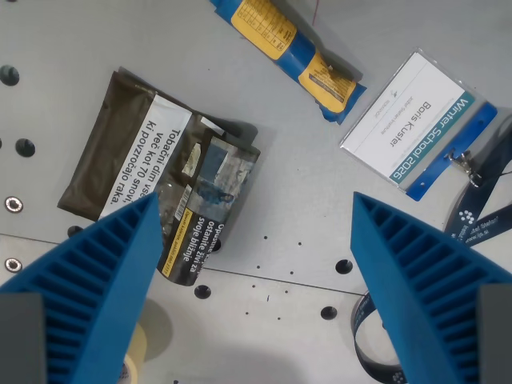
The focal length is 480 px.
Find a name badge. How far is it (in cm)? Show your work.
Location: (408, 116)
Opposite edges: (378, 95), (448, 151)
Apparent span = sqrt((448 - 378)^2 + (151 - 95)^2) = 90 px
Physical span: about 8.7 cm
Distance = focal length * physical span / apparent span = 480 * 8.7 / 90 = 46.4 cm
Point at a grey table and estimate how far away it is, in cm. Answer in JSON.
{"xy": [304, 208], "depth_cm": 48.1}
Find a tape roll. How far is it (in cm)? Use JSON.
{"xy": [140, 348], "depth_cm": 51.9}
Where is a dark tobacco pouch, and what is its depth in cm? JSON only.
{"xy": [160, 184], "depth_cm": 46.9}
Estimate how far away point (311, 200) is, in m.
0.477
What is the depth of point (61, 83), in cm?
42.9
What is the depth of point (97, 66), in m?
0.422
